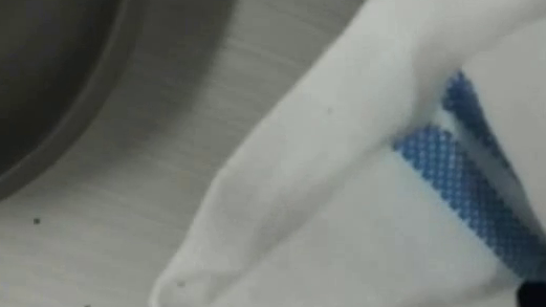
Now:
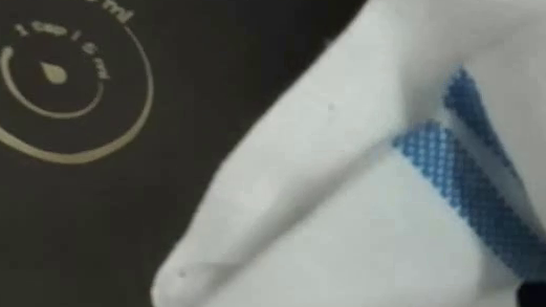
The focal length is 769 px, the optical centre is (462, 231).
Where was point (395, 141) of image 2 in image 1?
moved
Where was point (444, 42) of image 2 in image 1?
moved
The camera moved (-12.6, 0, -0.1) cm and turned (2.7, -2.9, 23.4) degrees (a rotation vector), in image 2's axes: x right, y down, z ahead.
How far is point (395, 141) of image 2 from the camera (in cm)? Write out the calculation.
In image 1: it moved, so can't triangulate
Depth ≈ 16.1 cm
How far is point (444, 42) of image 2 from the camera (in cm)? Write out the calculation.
In image 1: it moved, so can't triangulate
Depth ≈ 15.3 cm
